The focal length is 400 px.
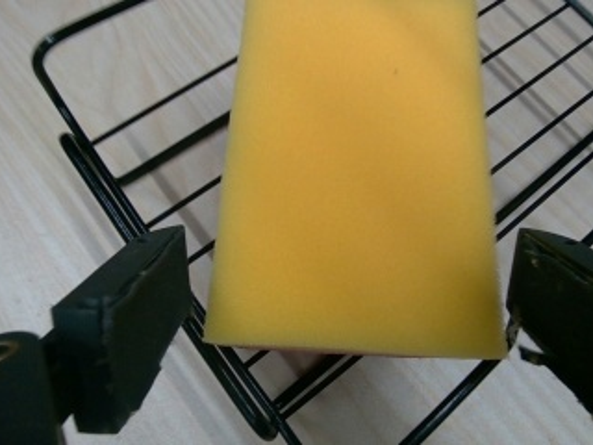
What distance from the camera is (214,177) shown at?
0.169m

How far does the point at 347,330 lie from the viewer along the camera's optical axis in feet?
0.301

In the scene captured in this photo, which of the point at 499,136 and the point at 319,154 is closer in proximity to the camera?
the point at 319,154

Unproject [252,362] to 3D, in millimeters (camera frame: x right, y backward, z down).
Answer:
(-16, -147, 51)

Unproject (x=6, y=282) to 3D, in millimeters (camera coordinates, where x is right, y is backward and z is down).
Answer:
(-108, -153, 22)

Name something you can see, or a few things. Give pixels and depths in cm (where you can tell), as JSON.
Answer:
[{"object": "low black wire basket", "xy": [100, 182]}, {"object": "yellow sponge", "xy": [356, 175], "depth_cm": 9.8}]

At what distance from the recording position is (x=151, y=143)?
0.564 feet

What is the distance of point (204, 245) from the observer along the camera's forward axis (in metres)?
0.161

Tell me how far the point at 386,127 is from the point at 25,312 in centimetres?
14.3

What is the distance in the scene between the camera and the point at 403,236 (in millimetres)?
95

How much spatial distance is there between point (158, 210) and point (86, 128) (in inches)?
1.93

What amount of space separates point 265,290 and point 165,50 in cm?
14.1

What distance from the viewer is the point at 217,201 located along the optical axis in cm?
16.6

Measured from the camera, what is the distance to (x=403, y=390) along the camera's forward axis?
0.147 meters

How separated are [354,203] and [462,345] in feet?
0.134

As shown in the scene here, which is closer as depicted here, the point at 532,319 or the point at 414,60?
the point at 532,319

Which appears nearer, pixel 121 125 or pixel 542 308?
pixel 542 308

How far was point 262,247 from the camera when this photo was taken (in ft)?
0.316
